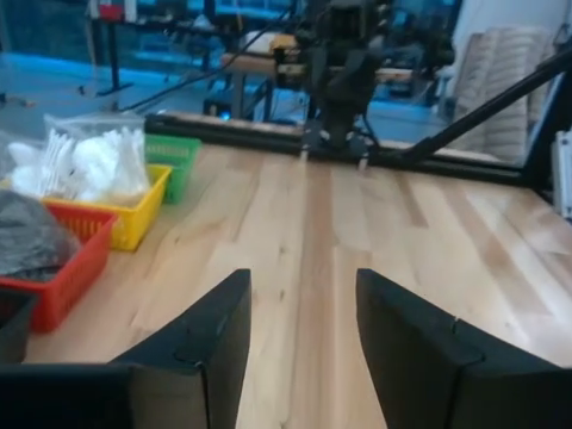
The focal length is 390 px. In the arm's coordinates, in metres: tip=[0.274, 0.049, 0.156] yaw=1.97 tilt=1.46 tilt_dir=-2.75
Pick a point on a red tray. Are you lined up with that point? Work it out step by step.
Red tray: pixel (89, 222)
Spot straight below the gripper: below the picture
Offset right in the picture ≈ -0.178 m
Offset up in the picture ≈ 0.237 m
Picture right, in the arm's axes = (cos(yaw), sin(yaw)) = (cos(1.97), sin(1.97)) = (-0.389, 0.921)
Picture up, in the arm's axes = (-sin(yaw), cos(yaw)) = (-0.921, -0.389)
Move = offset right × picture right + offset up × picture up = -0.178 × (-0.389, 0.921) + 0.237 × (-0.921, -0.389) = (-0.149, -0.256) m
Goal = tip + move = (0.274, 0.049) + (-0.149, -0.256) = (0.125, -0.207) m
Length of the move = √((-0.149)² + (-0.256)²) = 0.296 m
Lined up (within 0.02 m)? 0.296 ≥ 0.02, so no
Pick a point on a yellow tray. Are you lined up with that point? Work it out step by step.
Yellow tray: pixel (135, 218)
Spot straight below the gripper: below the picture
Offset right in the picture ≈ -0.138 m
Offset up in the picture ≈ 0.248 m
Picture right, in the arm's axes = (cos(yaw), sin(yaw)) = (cos(1.97), sin(1.97)) = (-0.389, 0.921)
Picture up, in the arm's axes = (-sin(yaw), cos(yaw)) = (-0.921, -0.389)
Move = offset right × picture right + offset up × picture up = -0.138 × (-0.389, 0.921) + 0.248 × (-0.921, -0.389) = (-0.175, -0.224) m
Goal = tip + move = (0.274, 0.049) + (-0.175, -0.224) = (0.099, -0.175) m
Length of the move = √((-0.175)² + (-0.224)²) = 0.284 m
Lined up (within 0.02 m)? 0.284 ≥ 0.02, so no
